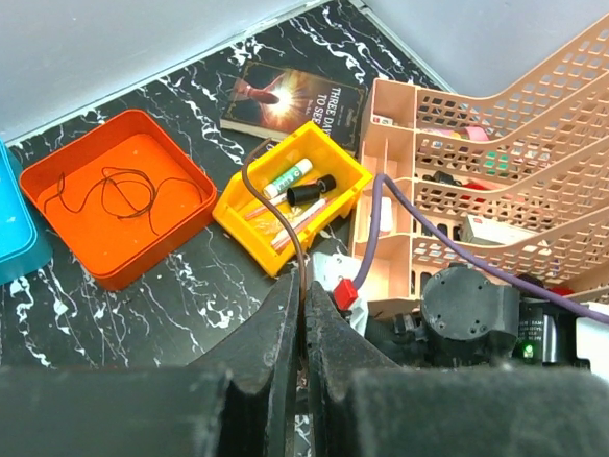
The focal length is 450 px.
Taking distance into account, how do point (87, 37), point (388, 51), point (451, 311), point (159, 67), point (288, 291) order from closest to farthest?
point (288, 291)
point (451, 311)
point (87, 37)
point (159, 67)
point (388, 51)

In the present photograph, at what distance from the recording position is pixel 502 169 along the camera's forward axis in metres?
0.68

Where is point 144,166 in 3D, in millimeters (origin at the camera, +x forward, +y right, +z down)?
(646, -229, -89)

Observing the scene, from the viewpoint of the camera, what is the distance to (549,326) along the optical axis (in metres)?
0.36

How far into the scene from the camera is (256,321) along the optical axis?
99 millimetres

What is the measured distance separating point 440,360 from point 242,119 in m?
0.47

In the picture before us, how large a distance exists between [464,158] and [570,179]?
0.17m

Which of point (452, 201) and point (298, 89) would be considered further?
point (298, 89)

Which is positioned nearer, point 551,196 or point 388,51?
point 551,196

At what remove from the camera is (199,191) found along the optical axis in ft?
2.08

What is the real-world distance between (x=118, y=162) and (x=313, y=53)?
0.38 m

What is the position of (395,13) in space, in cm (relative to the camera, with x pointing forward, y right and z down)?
(84.7, 17.3, -40.8)

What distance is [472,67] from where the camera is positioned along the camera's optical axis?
77.4 centimetres

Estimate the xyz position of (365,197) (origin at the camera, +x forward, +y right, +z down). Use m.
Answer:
(0.632, 0.085, -0.043)

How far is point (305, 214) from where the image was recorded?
634 millimetres

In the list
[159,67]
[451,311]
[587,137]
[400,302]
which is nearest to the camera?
[451,311]

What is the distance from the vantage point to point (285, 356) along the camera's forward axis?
0.276ft

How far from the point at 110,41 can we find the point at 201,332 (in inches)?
17.07

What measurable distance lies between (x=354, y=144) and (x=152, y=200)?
30.9cm

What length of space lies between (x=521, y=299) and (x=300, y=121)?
1.417 ft

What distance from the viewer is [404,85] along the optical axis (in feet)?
2.15

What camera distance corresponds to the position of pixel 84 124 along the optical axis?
0.67 m

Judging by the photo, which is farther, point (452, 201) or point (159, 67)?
point (159, 67)
